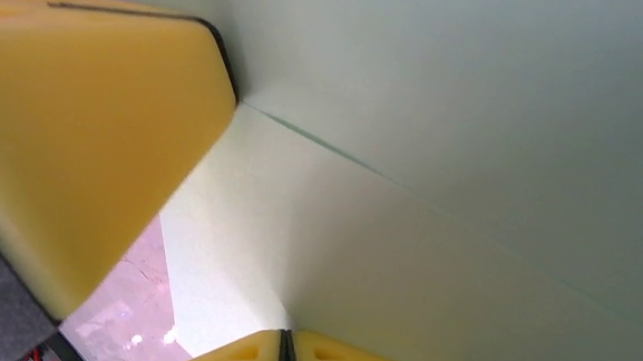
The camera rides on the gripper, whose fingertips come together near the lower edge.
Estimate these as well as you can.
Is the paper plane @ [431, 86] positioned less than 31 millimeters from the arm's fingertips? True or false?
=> False.
